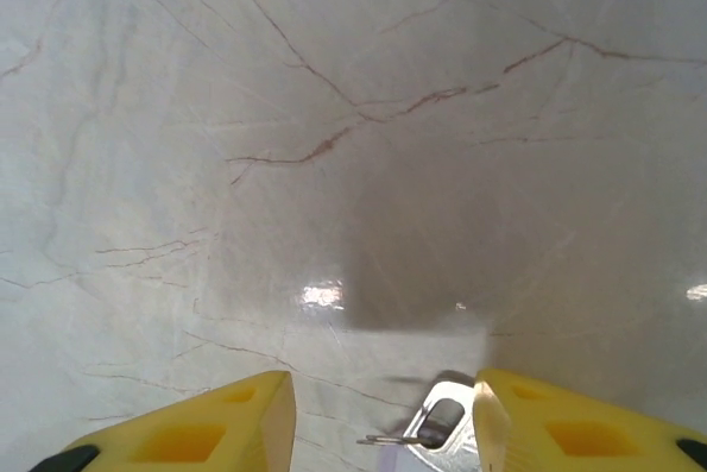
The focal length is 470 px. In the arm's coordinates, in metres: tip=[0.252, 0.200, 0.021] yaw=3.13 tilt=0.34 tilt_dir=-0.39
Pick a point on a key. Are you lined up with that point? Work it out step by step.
Key: pixel (444, 445)
Going straight down, the gripper lands at: (398, 360)
Offset right in the picture ≈ 0.011 m
Offset up in the picture ≈ -0.022 m
Picture right, in the arm's axes = (cos(yaw), sin(yaw)) = (cos(3.13), sin(3.13)) = (-1.000, 0.012)
Picture up, in the arm's axes = (-sin(yaw), cos(yaw)) = (-0.012, -1.000)
Move = offset right × picture right + offset up × picture up = 0.011 × (-1.000, 0.012) + (-0.022) × (-0.012, -1.000) = (-0.011, 0.022) m
Target = tip + move = (0.252, 0.200) + (-0.011, 0.022) = (0.241, 0.222) m
Length of the move = √((-0.011)² + 0.022²) = 0.025 m
Lined up (within 0.02 m)? 0.025 ≥ 0.02, so no
